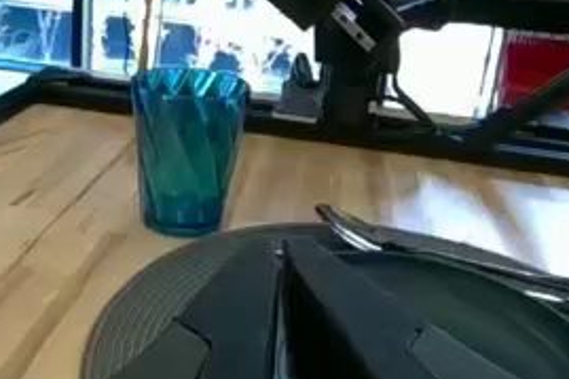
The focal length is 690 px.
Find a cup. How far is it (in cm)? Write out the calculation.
Location: (191, 102)
Endpoints: (138, 152), (235, 152)
Apparent size = 235 - 138 = 97 px
Real size: about 7.0 cm
Distance from the camera = focal length * real size / apparent size = 690 * 7.0 / 97 = 49.8 cm
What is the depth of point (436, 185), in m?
0.63
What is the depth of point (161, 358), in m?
0.07
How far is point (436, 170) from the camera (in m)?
0.67
